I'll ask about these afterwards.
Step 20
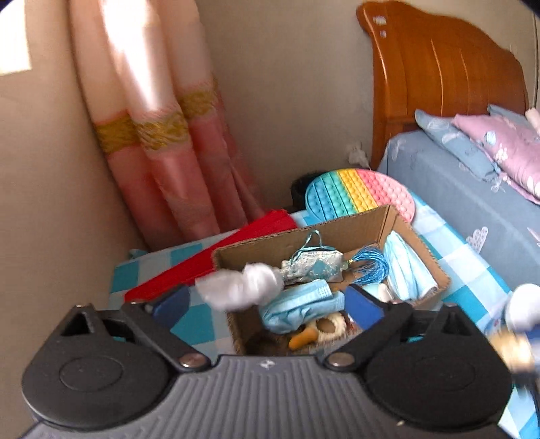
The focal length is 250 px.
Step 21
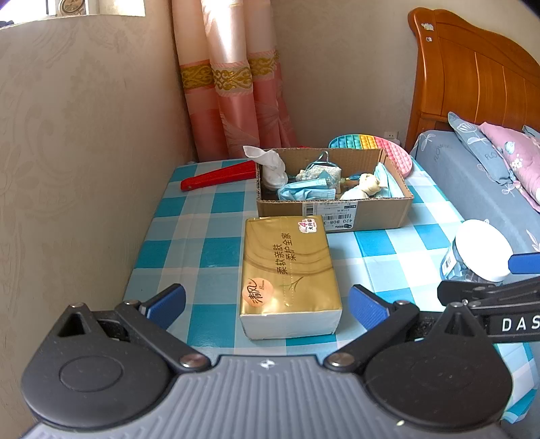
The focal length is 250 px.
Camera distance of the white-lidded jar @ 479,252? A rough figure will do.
About 227mm.
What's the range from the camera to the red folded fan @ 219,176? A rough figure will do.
The depth is 478mm.
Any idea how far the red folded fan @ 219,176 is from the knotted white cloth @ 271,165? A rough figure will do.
Estimated: 142mm.
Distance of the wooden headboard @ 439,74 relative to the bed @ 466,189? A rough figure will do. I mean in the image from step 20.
It's about 655mm.
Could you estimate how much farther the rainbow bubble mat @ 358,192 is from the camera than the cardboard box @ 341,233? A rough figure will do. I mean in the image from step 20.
by 126mm
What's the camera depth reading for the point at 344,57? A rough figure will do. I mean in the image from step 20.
Roughly 858mm.
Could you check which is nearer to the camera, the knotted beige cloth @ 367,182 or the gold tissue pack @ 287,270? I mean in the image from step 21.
The nearer one is the gold tissue pack.
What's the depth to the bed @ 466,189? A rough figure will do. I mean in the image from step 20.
602mm.
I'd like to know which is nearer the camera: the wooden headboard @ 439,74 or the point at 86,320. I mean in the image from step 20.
The point at 86,320 is closer to the camera.
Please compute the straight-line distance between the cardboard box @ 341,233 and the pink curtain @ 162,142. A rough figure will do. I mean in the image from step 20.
The distance is about 289mm.
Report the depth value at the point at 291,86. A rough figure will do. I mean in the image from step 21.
Around 1025mm.
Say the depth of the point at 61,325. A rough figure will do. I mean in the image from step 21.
That's 64mm.
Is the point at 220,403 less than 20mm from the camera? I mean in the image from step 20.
no
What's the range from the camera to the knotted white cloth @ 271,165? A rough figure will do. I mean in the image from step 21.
About 377mm.
